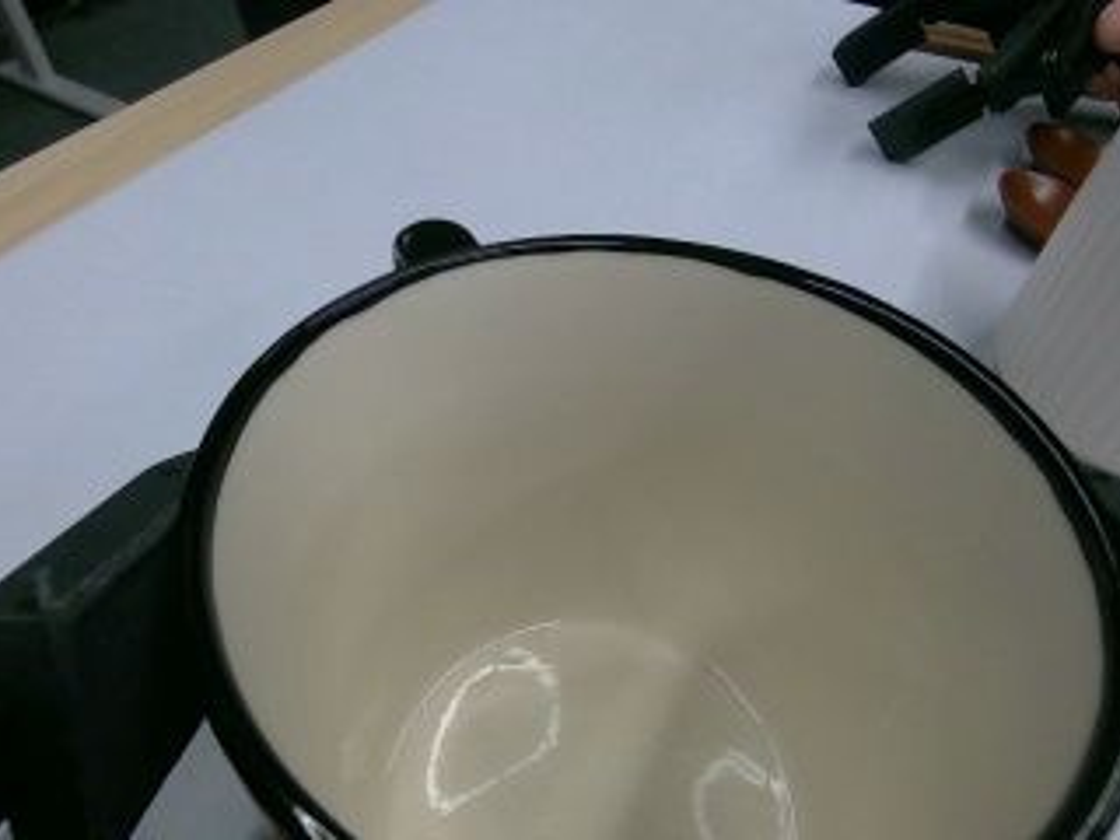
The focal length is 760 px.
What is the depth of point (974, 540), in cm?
8.5
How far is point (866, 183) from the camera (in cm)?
32.7
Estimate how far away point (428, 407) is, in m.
0.101
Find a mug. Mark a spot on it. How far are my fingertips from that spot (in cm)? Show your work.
Where the fingertips would meet: pixel (610, 470), depth ~ 11.4 cm
Mug: pixel (663, 565), depth ~ 13.0 cm
Forward = object depth - fingertip depth = 13.0 - 11.4 = 1.6 cm
Right of the fingertips ~ 1.0 cm
Down from the fingertips ~ 1.7 cm
Total distance = sqrt(forward**2 + right**2 + down**2) = sqrt(1.6**2 + 1.0**2 + 1.7**2) = 2.5 cm
